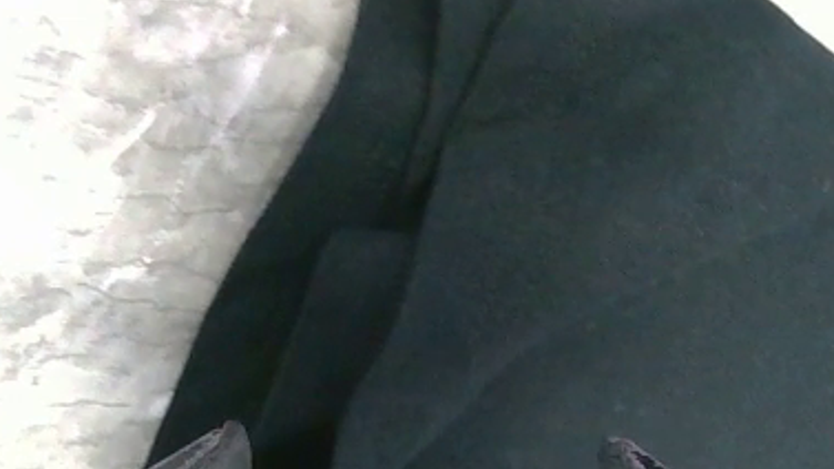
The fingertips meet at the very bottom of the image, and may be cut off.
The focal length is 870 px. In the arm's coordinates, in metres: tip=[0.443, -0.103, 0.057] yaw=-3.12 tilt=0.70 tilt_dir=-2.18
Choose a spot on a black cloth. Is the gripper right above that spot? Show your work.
Black cloth: at (587, 206)
Going straight down, the gripper lands at: (373, 407)
Gap right in the image ≈ 0.047 m
Gap up in the image ≈ 0.036 m
Image right, in the arm's axes = (cos(yaw), sin(yaw)) = (cos(-3.12), sin(-3.12)) = (-1.000, -0.022)
Image up, in the arm's axes = (-sin(yaw), cos(yaw)) = (0.022, -1.000)
Move = gap right × image right + gap up × image up = 0.047 × (-1.000, -0.022) + 0.036 × (0.022, -1.000) = (-0.046, -0.037) m
New position = tip + move = (0.443, -0.103) + (-0.046, -0.037) = (0.397, -0.140) m
Distance to move = √((-0.046)² + (-0.037)²) = 0.059 m
Lined up (within 0.02 m)? 0.059 ≥ 0.02, so no
